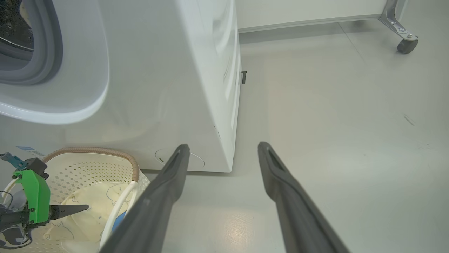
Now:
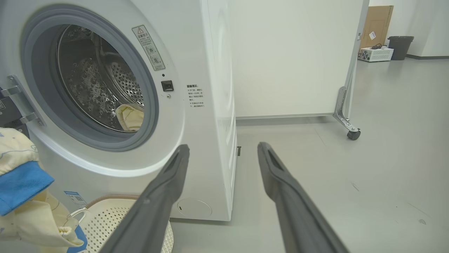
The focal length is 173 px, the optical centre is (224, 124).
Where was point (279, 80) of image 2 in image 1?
out of view
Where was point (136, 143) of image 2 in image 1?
[44, 66]
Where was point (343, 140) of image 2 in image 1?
[391, 54]
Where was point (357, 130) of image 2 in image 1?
[415, 39]
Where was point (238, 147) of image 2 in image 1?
[243, 73]
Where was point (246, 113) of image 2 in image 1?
[250, 23]
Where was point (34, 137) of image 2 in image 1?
out of view
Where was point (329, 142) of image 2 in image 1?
[370, 57]
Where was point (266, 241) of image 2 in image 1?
hidden
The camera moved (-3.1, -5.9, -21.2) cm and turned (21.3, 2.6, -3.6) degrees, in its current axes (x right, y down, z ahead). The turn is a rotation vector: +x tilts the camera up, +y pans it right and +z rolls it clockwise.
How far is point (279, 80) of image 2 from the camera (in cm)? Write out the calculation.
Same point in image 1: out of view, so can't triangulate
Depth by eye ≈ 88.3 cm
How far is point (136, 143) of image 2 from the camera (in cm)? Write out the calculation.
Same point in image 1: (44, 66)
Lens distortion: too large to triangulate
Depth by eye ≈ 44.4 cm
